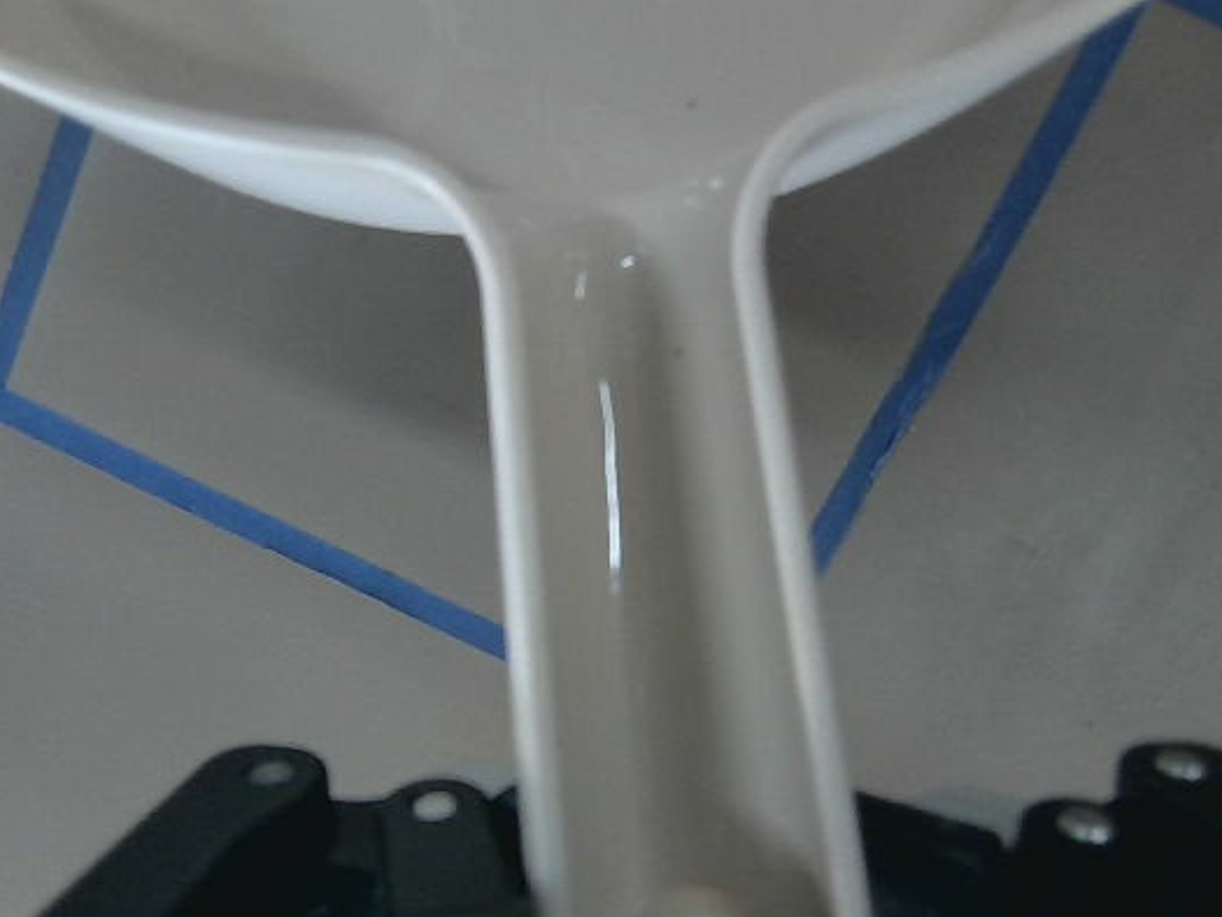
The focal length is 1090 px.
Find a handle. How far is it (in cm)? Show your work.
Pixel: (685, 783)
Edges: (510, 643), (812, 605)
Apparent span = sqrt((812 - 510)^2 + (643 - 605)^2) = 304 px
Physical span ≈ 3.4 cm
Depth = focal length * physical span / apparent span = 1090 * 3.4 / 304 = 12.2 cm
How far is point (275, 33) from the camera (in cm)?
19.7
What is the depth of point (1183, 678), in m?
0.33
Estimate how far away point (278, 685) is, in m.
0.34
